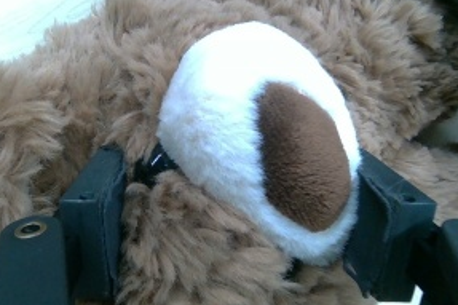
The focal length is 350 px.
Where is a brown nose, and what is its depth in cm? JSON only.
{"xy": [308, 186], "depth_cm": 7.9}
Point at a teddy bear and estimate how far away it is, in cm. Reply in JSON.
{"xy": [56, 102], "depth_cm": 9.2}
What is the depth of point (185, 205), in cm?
8.3
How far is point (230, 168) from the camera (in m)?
0.081
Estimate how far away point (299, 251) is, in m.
0.084
